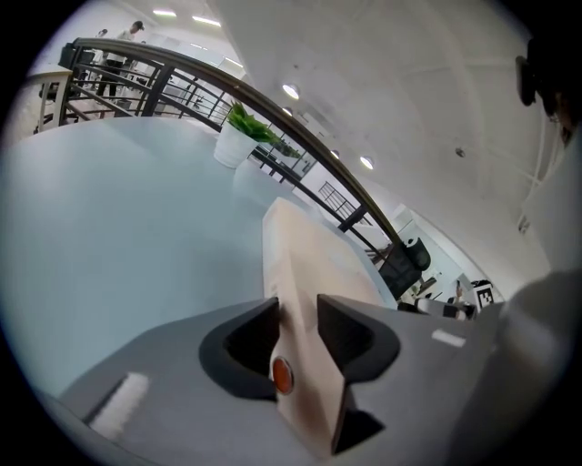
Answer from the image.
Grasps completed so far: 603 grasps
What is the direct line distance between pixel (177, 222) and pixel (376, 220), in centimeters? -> 106.0 centimeters.
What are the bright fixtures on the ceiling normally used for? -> They are used to light up the room.
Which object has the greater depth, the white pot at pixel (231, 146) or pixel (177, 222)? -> The white pot at pixel (231, 146).
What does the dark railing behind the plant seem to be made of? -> Metal
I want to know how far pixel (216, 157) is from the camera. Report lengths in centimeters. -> 30.6 centimeters.
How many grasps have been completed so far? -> 603 grasps have been completed so far.
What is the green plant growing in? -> A white pot
